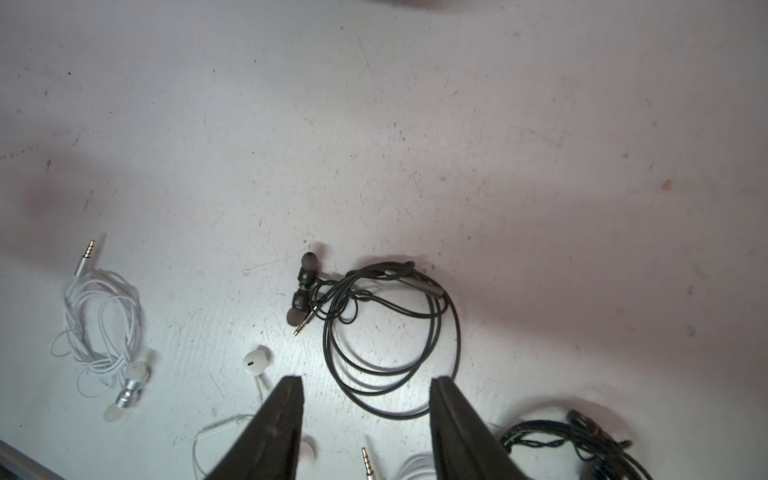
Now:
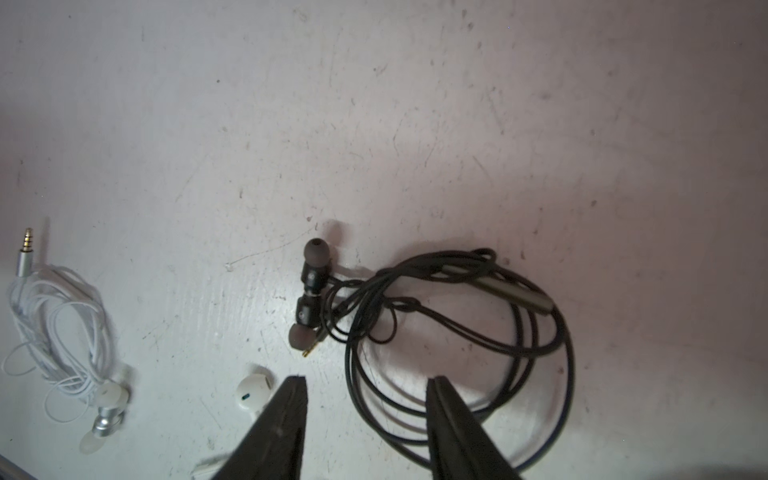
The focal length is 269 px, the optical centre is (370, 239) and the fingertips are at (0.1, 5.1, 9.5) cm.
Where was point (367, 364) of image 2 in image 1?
[338, 339]
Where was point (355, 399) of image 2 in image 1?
[328, 365]
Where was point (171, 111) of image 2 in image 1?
[217, 167]
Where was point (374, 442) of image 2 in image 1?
[340, 398]
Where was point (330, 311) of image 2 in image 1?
[315, 300]
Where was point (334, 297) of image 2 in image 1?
[317, 292]
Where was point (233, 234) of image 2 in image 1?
[251, 249]
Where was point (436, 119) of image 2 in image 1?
[385, 186]
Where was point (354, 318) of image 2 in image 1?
[330, 305]
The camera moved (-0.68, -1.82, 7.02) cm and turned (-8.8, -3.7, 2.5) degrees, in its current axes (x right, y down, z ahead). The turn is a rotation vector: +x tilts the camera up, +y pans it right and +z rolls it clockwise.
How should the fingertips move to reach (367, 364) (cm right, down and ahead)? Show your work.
Same point in image 1: (338, 339)
Lens distortion: small
Without the rotation = (338, 339) rotated by (8.8, 3.7, -2.5) degrees = (360, 295)
Disparity in y = 295 - 364 = -69 px
Pixels from centre = 295 - 239 = 56 px
Depth = (focal length · move down - pixels from centre · move ahead) / disparity = (269 · (-1.82) - 56 · 7.02) / (-69) = (-489.58 - 393.12) / (-69) = -882.7 / (-69) = 12.8 cm
Right of the camera ≈ -0.1 cm
Down from the camera ≈ 5.5 cm
Offset = (right, down, depth) - fingertips = (-0.1, 5.5, 12.8) - (0.1, 5.1, 9.5) = (-0.2, 0.4, 3.3) cm
Between the fingers? no
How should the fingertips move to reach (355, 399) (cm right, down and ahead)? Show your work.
Same point in image 1: (328, 365)
Lens distortion: small
Without the rotation = (328, 365) rotated by (8.8, 3.7, -2.5) degrees = (352, 318)
Disparity in y = 318 - 399 = -81 px
Pixels from centre = 318 - 239 = 79 px
Depth = (focal length · move down - pixels from centre · move ahead) / disparity = (269 · (-1.82) - 79 · 7.02) / (-81) = (-489.58 - 554.58) / (-81) = -1044.16 / (-81) = 12.9 cm
Right of the camera ≈ -0.7 cm
Down from the camera ≈ 7.2 cm
Offset = (right, down, depth) - fingertips = (-0.7, 7.2, 12.9) - (0.1, 5.1, 9.5) = (-0.8, 2.1, 3.4) cm
Between the fingers? no
